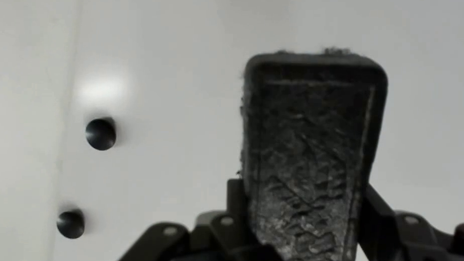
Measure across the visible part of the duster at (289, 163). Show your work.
Physical size ≈ 4.8 cm
Opposite edges: (241, 159), (370, 172)
Size in pixels = √((370 - 241)² + (172 - 159)²) = 130 px
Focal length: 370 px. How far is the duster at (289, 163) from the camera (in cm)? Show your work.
Distance from the camera = focal length · physical size / size in pixels = 370 · 4.8 / 130 = 13.7 cm
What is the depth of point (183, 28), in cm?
32.2
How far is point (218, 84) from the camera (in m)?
0.328
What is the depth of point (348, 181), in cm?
13.6
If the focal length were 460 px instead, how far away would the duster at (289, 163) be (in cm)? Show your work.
Distance from the camera = focal length · physical size / size in pixels = 460 · 4.8 / 130 = 17.0 cm
